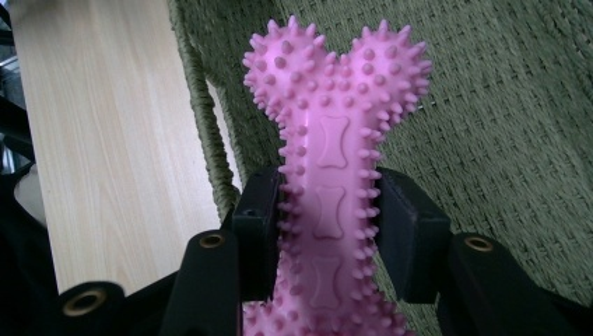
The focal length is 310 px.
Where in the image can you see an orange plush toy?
no orange plush toy visible
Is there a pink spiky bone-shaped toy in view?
yes
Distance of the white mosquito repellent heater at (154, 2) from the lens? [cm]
can't see any white mosquito repellent heater
